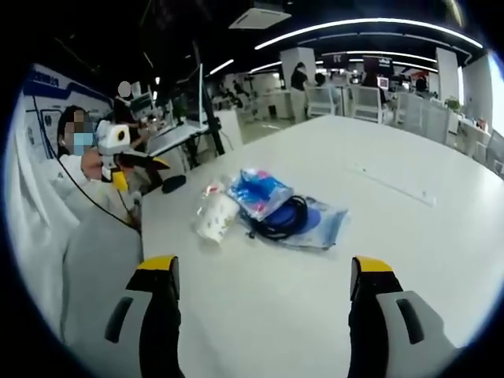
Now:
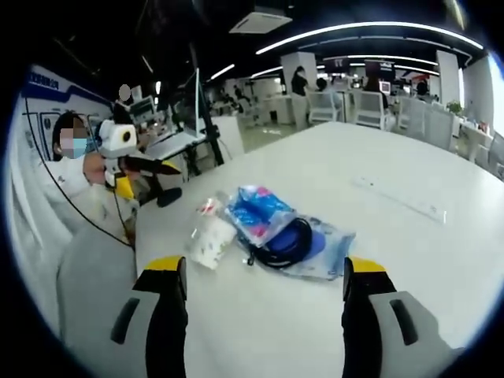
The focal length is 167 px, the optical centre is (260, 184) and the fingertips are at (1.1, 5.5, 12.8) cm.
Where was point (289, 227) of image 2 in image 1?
[286, 204]
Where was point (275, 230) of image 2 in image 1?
[274, 205]
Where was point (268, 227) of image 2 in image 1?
[267, 203]
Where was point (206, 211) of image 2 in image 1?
[211, 191]
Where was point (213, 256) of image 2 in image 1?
[218, 229]
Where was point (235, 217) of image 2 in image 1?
[238, 196]
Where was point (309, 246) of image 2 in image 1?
[305, 220]
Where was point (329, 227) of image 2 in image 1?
[324, 205]
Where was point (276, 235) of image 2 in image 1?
[274, 210]
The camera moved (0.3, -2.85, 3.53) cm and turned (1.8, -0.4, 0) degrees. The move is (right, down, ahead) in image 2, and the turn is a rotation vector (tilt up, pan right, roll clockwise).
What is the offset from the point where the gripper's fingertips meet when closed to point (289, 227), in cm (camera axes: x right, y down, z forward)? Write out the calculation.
Same point in image 1: (286, 204)
Lens distortion: too large to triangulate
Estimated depth ≈ 30.0 cm
Right of the camera ≈ 5.4 cm
Down from the camera ≈ 8.1 cm
From the fingertips = (right, down, depth) − fingertips = (5.4, 8.1, 30.0) − (1.1, 5.5, 12.8) = (4.3, 2.6, 17.2) cm
Between the fingers? no
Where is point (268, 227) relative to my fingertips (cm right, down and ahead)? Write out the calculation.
Same point in image 1: (267, 203)
Lens distortion: too large to triangulate
Estimated depth ≈ 27.0 cm
Right of the camera ≈ 1.3 cm
Down from the camera ≈ 7.2 cm
From the fingertips = (right, down, depth) − fingertips = (1.3, 7.2, 27.0) − (1.1, 5.5, 12.8) = (0.2, 1.7, 14.2) cm
Between the fingers? no
